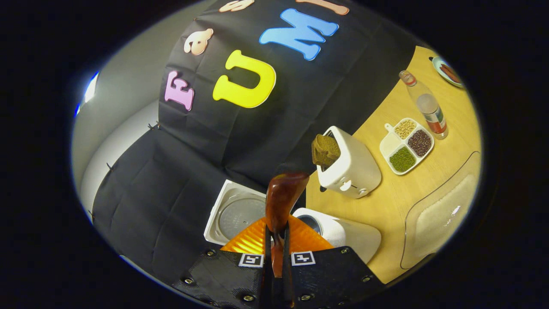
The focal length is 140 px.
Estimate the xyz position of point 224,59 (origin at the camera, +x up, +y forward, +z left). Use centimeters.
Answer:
(59.4, 52.5, 27.1)

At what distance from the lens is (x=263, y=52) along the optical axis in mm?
487

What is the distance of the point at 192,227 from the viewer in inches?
28.13

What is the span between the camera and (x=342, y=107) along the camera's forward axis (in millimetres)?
595

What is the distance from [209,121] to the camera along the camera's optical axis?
31.25 inches

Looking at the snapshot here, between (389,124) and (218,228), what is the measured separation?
677mm

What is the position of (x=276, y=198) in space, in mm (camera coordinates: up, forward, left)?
(-33, 93, -1)

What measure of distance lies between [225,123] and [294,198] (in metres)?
0.799

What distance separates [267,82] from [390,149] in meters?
0.620

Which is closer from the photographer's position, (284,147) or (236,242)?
(236,242)

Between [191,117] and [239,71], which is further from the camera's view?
[191,117]

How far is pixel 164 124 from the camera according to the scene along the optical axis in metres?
0.906

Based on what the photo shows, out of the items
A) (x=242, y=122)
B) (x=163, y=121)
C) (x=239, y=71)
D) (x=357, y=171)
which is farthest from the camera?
(x=163, y=121)

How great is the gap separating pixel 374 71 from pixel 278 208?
2.481 ft

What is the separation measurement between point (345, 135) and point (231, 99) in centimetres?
59.8

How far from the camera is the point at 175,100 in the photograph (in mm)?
733

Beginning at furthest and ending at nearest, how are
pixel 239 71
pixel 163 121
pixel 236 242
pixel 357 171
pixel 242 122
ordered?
pixel 163 121 > pixel 242 122 > pixel 239 71 > pixel 357 171 > pixel 236 242

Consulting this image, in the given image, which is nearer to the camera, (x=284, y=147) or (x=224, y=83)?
(x=224, y=83)

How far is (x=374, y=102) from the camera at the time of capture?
20.45 inches

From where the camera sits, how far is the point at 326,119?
2.169 feet

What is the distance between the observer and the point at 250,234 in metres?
0.095

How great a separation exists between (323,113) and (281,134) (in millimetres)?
268

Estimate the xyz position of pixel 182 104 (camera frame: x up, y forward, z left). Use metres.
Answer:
(0.422, 0.746, 0.660)
